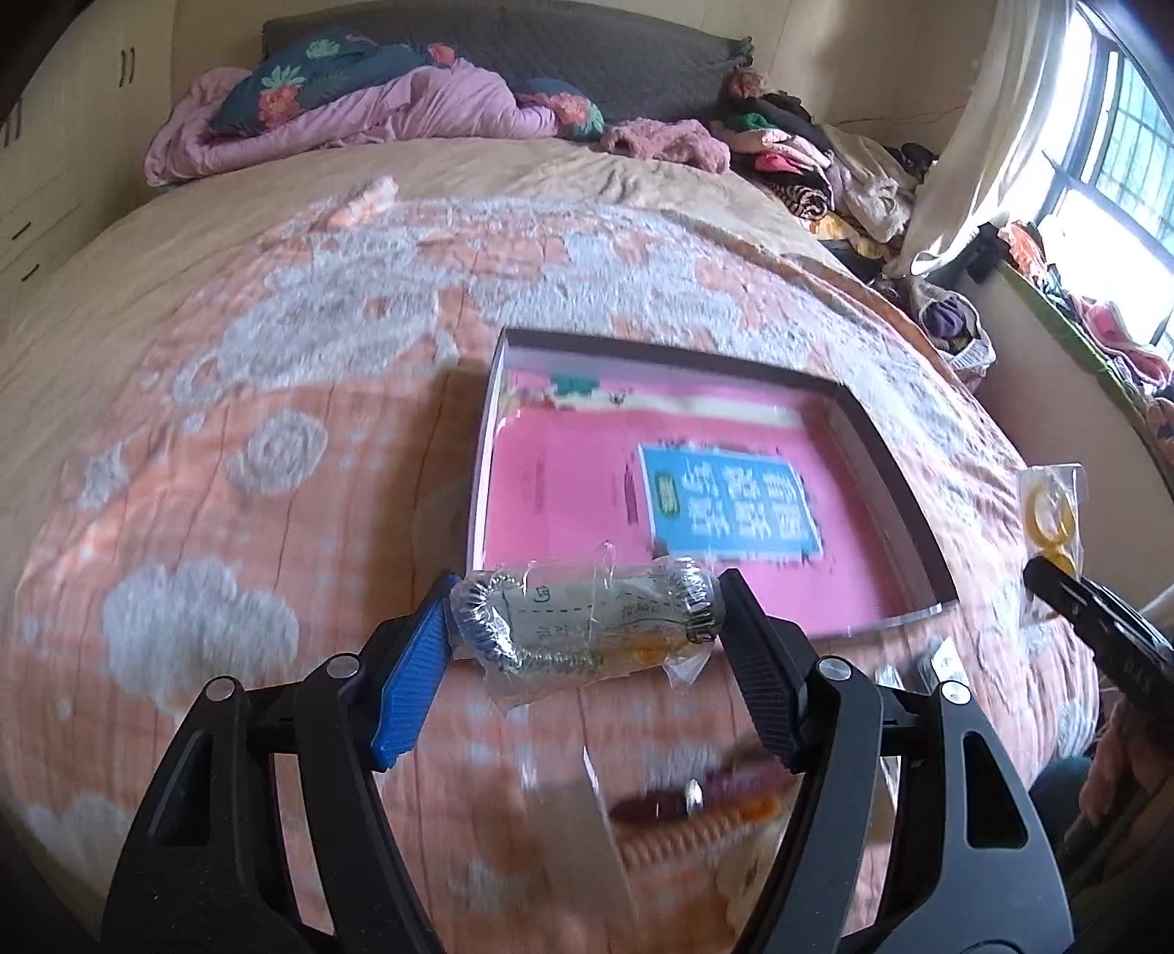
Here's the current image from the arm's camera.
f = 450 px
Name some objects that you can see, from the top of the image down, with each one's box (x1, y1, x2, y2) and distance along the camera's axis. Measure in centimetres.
clothes pile: [710, 68, 938, 283], 123.2 cm
floral pillow: [513, 78, 605, 142], 110.3 cm
pink blanket: [601, 118, 730, 173], 113.2 cm
pink box: [468, 330, 957, 638], 30.7 cm

